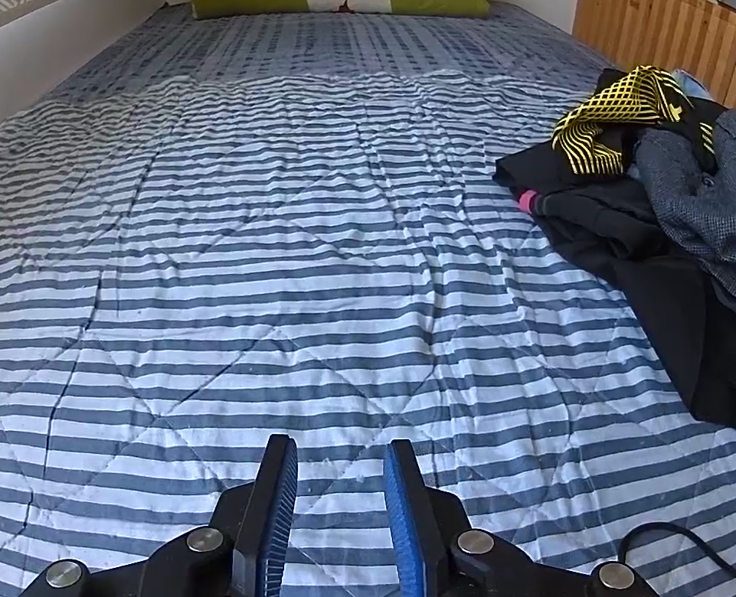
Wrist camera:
Give the pixel coordinates of a striped bed.
(223, 264)
Find the distance between the surface at (80, 161) and the camera.
Roughly 515 mm.
